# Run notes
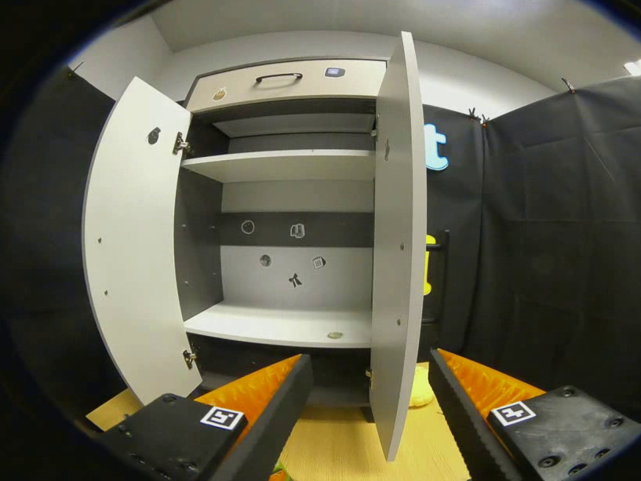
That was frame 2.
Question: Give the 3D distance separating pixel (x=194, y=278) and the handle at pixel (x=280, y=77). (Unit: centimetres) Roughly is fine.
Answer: 63

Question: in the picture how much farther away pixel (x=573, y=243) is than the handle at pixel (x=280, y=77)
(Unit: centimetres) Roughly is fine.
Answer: 8

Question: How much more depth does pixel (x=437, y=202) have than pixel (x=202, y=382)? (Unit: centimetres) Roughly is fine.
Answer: 58

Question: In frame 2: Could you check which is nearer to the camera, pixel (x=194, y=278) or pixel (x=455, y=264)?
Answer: pixel (x=194, y=278)

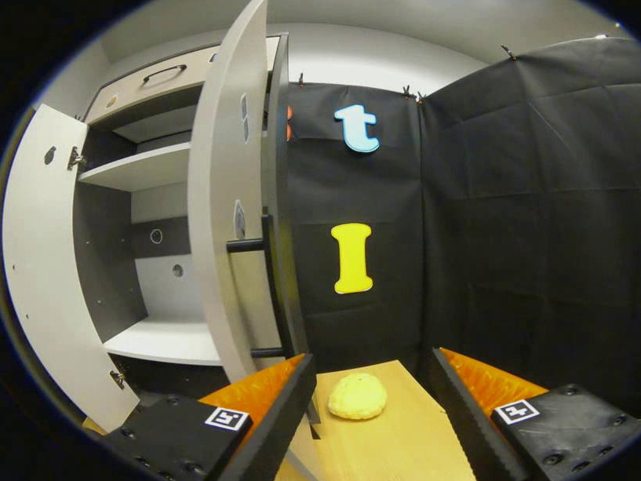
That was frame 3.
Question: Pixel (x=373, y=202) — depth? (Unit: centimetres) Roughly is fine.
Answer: 110

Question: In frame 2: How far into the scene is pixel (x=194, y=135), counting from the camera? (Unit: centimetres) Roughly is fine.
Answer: 56

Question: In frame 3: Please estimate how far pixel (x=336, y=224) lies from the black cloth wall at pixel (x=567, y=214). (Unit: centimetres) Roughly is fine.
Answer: 88

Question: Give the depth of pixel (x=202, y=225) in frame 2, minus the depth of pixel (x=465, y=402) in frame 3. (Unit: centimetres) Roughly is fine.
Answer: 62

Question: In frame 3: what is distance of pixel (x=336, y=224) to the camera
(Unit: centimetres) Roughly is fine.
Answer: 107

